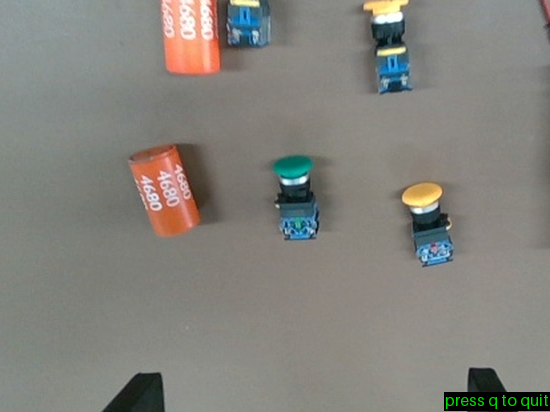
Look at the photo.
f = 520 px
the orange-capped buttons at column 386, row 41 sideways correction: Right 4cm
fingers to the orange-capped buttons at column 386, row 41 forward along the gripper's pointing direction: 29cm
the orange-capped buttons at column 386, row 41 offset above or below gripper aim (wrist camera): Up 16cm
